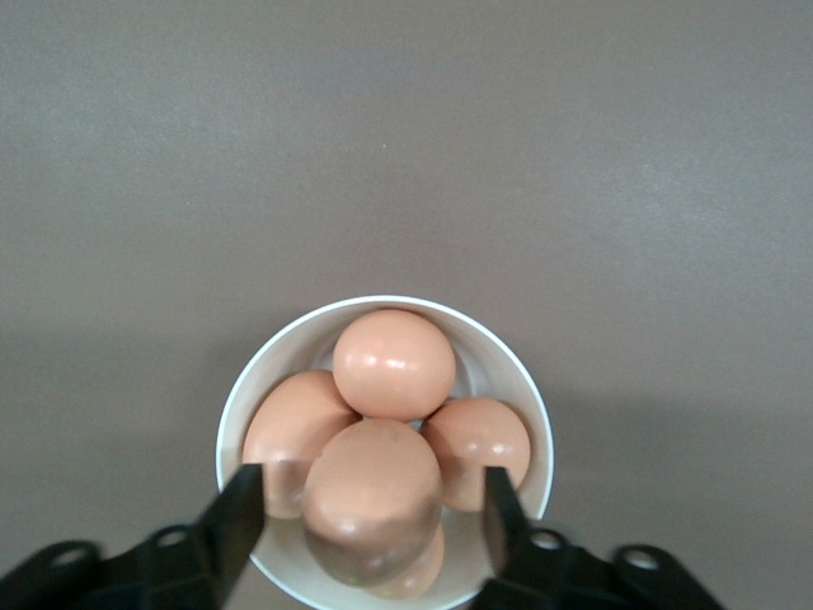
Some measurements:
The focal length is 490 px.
the top egg located at 394,359 span across (centimetres): 4.2
